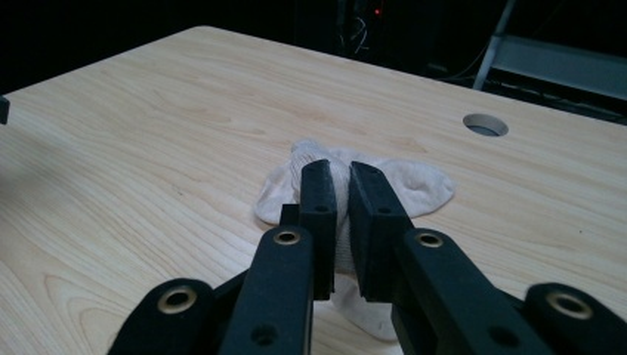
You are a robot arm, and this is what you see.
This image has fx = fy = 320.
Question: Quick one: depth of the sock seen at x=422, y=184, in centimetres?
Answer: About 27.9 cm from the camera.

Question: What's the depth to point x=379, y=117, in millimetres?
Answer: It's 381 mm away.

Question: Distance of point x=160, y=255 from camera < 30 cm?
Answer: Yes

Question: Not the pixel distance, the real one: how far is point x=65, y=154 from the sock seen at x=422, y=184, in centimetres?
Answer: ~35.2 cm

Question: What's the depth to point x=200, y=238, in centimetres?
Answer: 24.9 cm.

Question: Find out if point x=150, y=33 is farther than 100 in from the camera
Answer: No

